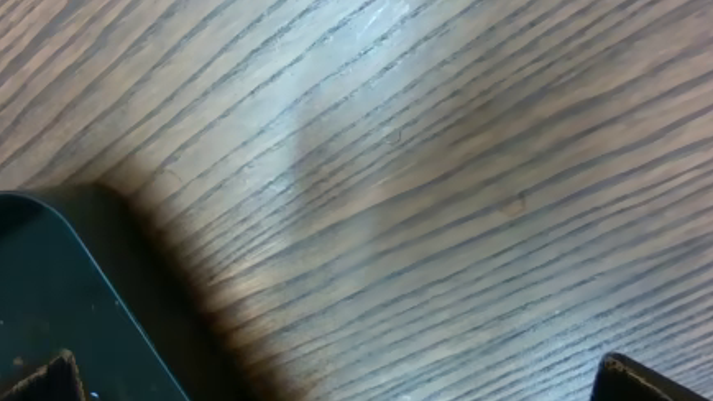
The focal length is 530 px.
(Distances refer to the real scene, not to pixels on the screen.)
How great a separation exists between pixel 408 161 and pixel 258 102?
0.191ft

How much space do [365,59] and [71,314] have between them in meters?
0.160

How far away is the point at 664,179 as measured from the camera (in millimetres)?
183

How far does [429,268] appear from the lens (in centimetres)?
20.1

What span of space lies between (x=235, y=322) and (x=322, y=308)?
3.7cm

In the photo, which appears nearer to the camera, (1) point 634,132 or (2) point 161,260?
(1) point 634,132

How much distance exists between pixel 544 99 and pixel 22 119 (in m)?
0.198

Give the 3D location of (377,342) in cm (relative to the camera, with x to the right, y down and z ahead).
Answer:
(0.8, 5.6, 21.1)

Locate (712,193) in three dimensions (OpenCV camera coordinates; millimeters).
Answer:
(119, -3, 183)

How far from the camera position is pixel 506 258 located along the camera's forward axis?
0.197m

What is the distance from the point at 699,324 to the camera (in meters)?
0.195

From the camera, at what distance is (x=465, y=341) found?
20.6cm

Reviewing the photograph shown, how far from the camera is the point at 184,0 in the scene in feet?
0.613

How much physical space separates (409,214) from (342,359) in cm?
6.6

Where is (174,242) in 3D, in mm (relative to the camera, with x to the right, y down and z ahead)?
(-73, 17, 211)

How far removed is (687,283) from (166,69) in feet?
0.662

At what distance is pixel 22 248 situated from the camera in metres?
0.213

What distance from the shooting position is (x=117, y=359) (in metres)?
0.221

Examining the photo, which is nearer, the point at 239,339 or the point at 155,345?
the point at 155,345

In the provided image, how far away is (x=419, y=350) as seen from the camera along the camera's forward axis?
8.25 inches

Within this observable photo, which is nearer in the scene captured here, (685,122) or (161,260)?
(685,122)
